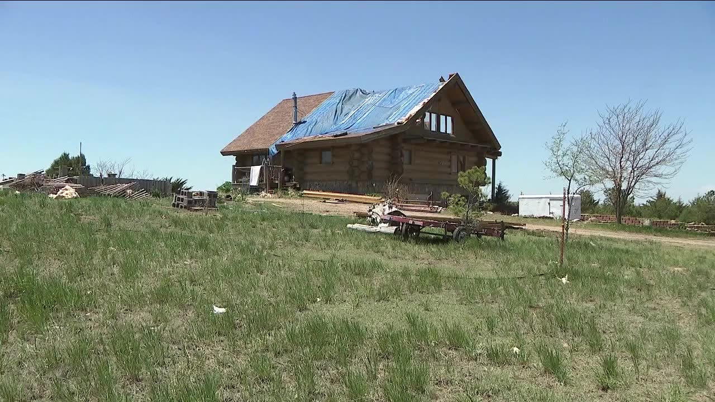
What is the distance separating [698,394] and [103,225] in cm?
1043

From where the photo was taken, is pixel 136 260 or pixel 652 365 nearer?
pixel 652 365

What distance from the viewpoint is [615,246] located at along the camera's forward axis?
13.6 m

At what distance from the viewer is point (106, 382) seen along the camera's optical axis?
4.24m

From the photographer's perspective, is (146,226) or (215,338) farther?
(146,226)

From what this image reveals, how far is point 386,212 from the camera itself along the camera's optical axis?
496 inches

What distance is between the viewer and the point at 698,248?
15.1 m

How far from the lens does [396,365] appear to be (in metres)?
4.61

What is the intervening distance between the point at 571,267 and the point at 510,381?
5.36m

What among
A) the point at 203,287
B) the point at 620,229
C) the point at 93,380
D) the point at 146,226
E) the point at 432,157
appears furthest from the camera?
the point at 432,157

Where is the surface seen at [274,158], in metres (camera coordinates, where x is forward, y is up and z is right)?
(31.70, 2.56, -4.97)

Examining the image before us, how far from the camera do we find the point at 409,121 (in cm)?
2577

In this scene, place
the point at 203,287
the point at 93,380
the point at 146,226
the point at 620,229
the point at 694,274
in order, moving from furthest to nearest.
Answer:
the point at 620,229, the point at 146,226, the point at 694,274, the point at 203,287, the point at 93,380

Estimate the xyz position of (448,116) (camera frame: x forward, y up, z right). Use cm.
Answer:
(3103, 493, 535)

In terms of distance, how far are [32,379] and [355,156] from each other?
23.0 m

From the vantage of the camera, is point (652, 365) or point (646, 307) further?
point (646, 307)

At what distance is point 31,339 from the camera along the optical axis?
16.9 ft

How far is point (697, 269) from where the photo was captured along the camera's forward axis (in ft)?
33.3

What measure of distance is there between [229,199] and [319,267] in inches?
649

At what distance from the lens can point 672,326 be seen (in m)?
6.24

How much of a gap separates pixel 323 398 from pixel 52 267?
526 centimetres

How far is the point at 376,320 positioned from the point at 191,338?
203 cm

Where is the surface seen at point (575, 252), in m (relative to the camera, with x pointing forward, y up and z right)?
(11.46, -1.11, 4.71)
